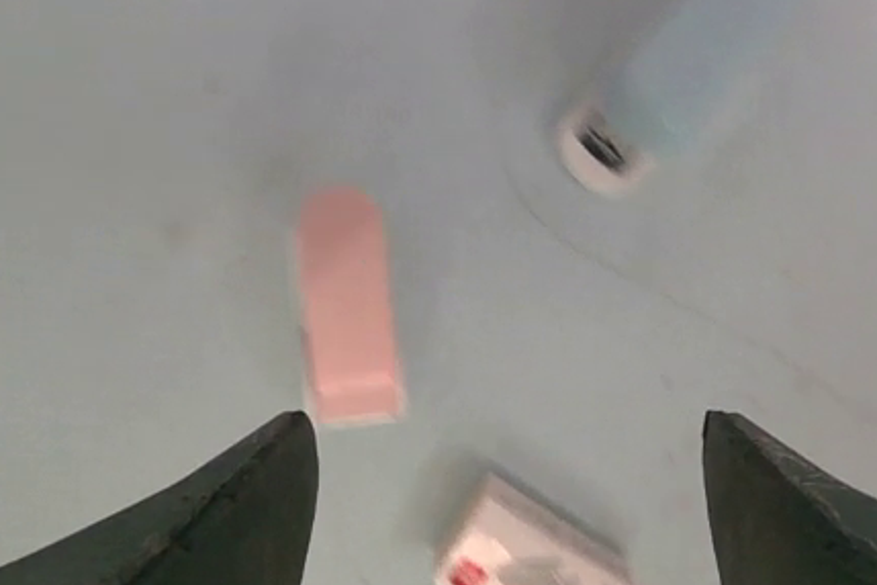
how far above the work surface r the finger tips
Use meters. Roughly 0.121 metres.
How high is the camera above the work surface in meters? Roughly 0.268 metres.
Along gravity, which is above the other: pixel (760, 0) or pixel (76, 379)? Pixel (760, 0).
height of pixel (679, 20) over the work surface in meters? Roughly 0.050 metres.
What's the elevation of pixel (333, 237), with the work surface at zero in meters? Roughly 0.031 metres.
